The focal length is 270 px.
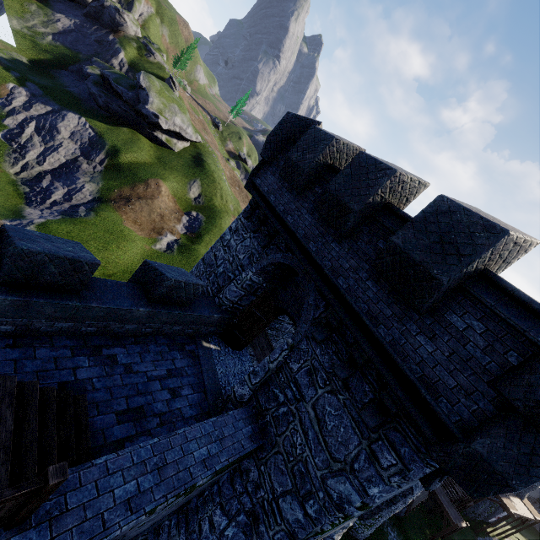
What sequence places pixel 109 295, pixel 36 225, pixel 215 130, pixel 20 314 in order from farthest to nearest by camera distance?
pixel 215 130 → pixel 36 225 → pixel 109 295 → pixel 20 314

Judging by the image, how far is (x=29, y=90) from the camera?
34.0 metres

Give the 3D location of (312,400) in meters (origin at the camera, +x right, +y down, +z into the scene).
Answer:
(0.97, 2.97, 6.14)

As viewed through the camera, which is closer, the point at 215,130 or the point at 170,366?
the point at 170,366

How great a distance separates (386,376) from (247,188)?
8.42 m

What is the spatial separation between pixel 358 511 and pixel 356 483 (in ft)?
2.00

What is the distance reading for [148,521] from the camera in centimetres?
478

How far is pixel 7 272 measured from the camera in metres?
4.70

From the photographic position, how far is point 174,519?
6.83 metres

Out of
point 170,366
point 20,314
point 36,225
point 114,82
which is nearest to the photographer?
point 20,314

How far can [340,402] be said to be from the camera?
5.73 meters

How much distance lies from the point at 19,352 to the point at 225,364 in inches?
215

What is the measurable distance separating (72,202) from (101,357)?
31050 mm

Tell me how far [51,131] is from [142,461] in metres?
43.4

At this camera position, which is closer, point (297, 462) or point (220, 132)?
point (297, 462)

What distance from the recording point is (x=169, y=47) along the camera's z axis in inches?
2564

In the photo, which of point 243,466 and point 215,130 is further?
point 215,130

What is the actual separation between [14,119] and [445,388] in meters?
47.3

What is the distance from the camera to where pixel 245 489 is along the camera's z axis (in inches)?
251

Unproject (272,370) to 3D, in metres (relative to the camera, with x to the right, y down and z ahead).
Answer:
(0.08, 2.65, 7.11)

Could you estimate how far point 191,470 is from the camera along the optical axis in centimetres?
488

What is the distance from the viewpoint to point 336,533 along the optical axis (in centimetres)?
1220

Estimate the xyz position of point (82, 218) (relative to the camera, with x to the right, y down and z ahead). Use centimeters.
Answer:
(-1868, -516, 2686)
